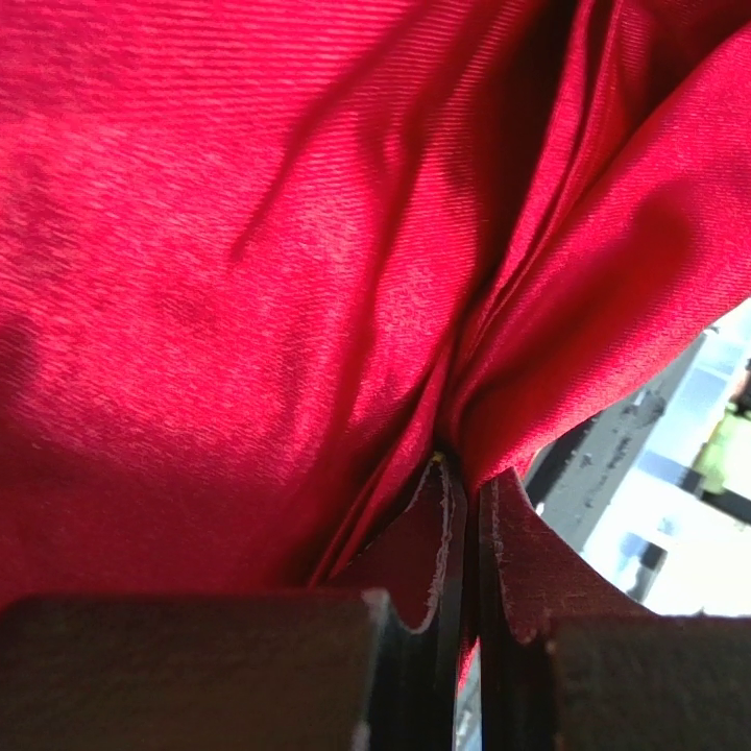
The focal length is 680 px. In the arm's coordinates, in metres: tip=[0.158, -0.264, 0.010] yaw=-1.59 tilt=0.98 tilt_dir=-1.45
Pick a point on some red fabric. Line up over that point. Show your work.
Red fabric: pixel (237, 246)
Where the gripper would land: (471, 467)
Offset right in the image ≈ -0.039 m
Offset up in the image ≈ 0.073 m
Image right, in the arm's axes = (cos(yaw), sin(yaw)) = (cos(-1.59), sin(-1.59)) = (-0.019, -1.000)
Image up, in the arm's axes = (-sin(yaw), cos(yaw)) = (1.000, -0.019)
Move = offset right × image right + offset up × image up = -0.039 × (-0.019, -1.000) + 0.073 × (1.000, -0.019) = (0.074, 0.038) m
Goal = tip + move = (0.158, -0.264) + (0.074, 0.038) = (0.232, -0.226) m
Length of the move = √(0.074² + 0.038²) = 0.083 m
Lined up to begin with (within 0.02 m)? 0.083 ≥ 0.02, so no
